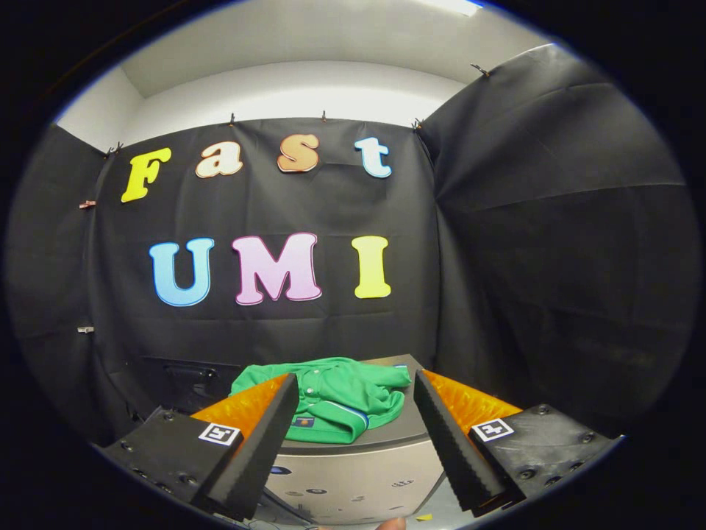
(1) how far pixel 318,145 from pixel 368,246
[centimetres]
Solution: That's roughly 63.7 centimetres.
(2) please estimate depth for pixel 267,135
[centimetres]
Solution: 97.9 centimetres.
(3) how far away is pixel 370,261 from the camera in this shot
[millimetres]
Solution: 1078 millimetres, roughly.
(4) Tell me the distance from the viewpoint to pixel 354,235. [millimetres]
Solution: It's about 1078 millimetres away.
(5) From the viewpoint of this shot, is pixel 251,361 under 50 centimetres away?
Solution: No.
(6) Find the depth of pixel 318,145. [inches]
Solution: About 41.4 inches from the camera.
